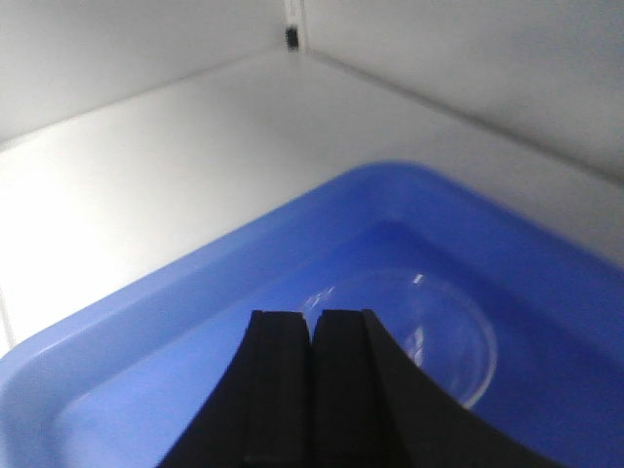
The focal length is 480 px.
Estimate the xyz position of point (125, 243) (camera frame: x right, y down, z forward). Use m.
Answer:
(-0.127, 0.017, 0.333)

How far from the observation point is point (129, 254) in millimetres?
322

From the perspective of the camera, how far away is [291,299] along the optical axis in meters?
0.270

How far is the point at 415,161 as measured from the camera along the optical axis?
0.385 metres

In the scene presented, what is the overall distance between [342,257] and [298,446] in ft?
0.716

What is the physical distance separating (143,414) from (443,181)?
0.204 m

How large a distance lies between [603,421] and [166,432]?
18.9cm

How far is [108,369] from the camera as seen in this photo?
23.2cm

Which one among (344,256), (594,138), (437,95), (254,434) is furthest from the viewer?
(437,95)

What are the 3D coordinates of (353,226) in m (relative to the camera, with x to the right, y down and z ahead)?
(0.026, 0.005, 0.290)

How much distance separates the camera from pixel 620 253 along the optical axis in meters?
0.284

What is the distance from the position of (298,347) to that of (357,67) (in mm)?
442

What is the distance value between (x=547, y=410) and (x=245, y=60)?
462mm

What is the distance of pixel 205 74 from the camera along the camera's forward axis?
528mm

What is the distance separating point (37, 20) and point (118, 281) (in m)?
0.261

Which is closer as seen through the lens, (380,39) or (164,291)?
(164,291)

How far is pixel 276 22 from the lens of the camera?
543mm

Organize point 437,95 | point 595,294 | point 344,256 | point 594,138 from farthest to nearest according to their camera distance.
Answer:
1. point 437,95
2. point 594,138
3. point 344,256
4. point 595,294

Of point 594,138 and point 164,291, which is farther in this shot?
point 594,138

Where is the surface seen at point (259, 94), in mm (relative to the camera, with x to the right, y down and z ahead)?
(-55, -133, 515)

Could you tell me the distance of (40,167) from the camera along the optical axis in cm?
42.7

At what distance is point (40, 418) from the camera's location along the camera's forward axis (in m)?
0.217

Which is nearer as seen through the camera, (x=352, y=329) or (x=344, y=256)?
(x=352, y=329)
